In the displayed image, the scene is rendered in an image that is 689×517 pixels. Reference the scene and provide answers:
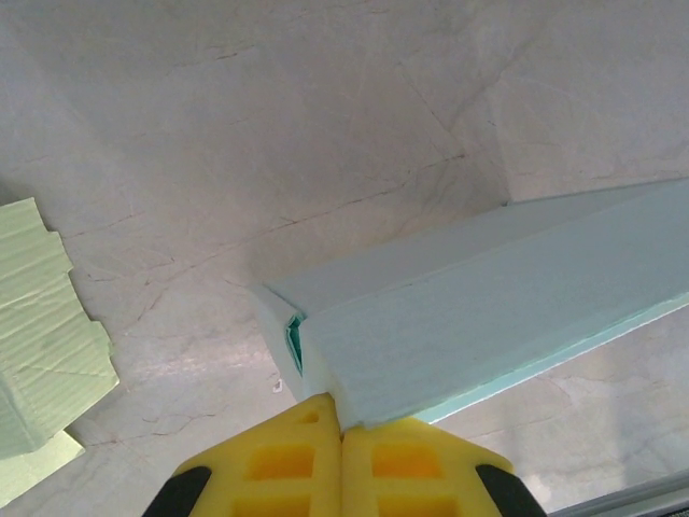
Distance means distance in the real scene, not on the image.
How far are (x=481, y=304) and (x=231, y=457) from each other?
0.063 metres

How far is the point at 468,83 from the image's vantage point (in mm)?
215

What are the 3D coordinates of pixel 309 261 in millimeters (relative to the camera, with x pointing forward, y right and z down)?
(220, -15, 1)

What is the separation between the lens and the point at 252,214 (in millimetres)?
206

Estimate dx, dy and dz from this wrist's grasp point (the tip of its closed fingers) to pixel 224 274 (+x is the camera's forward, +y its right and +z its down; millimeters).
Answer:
(117, -57, -28)

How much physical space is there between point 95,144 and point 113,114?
1.5 centimetres

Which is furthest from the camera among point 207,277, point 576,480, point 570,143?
point 576,480

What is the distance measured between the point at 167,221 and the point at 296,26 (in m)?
0.106

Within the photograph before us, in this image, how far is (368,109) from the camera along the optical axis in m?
0.206

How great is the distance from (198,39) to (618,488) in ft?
1.428

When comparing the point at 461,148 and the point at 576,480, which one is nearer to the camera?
the point at 461,148

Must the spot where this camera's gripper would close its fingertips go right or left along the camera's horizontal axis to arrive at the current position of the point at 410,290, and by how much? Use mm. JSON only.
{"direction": "right", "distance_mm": 17}

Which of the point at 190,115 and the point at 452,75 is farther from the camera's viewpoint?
the point at 452,75

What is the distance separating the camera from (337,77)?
19.8 cm

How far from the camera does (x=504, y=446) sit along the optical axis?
29.5 centimetres

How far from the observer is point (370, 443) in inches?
2.74

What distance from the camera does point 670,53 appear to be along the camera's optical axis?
0.241m

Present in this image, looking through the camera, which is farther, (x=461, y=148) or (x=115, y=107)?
(x=461, y=148)

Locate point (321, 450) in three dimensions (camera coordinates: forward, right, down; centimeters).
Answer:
(6.8, -0.3, 3.1)

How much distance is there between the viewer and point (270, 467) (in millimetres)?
72

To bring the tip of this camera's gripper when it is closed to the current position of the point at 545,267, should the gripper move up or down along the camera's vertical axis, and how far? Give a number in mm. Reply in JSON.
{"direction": "up", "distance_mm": 33}

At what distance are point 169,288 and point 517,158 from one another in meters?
0.197

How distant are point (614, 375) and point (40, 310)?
356mm

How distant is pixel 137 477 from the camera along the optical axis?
22.9cm

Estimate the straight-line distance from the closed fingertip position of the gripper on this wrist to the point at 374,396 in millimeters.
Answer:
17

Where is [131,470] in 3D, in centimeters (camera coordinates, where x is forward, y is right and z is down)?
(22.7, -11.2, 11.4)

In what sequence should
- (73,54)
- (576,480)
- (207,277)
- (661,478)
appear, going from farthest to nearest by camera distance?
(661,478) > (576,480) > (207,277) > (73,54)
